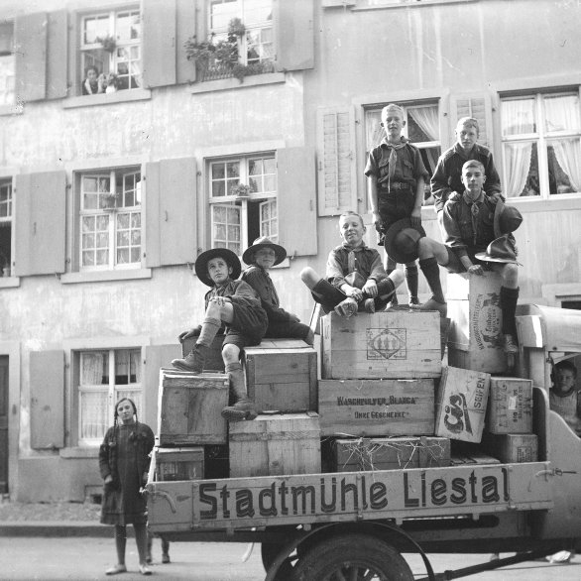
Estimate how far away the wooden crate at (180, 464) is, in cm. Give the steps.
Endpoints: (150, 465), (204, 465)
Actual span: about 30.3 cm
Span in the image = 204 - 150 = 54 px
Focal length: about 870 px
Distance from the camera = focal length * actual span / span in the image = 870 * 30.3 / 54 = 488.2 cm
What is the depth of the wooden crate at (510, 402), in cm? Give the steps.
Endpoints: (509, 377), (509, 434)
Actual span: about 35.1 cm
Span in the image = 434 - 377 = 57 px
Distance from the camera = focal length * actual span / span in the image = 870 * 35.1 / 57 = 535.7 cm
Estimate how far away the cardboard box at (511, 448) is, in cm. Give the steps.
Endpoints: (484, 448), (538, 448)
Actual span: about 32.3 cm
Span in the image = 538 - 484 = 54 px
Distance from the camera = focal length * actual span / span in the image = 870 * 32.3 / 54 = 520.4 cm
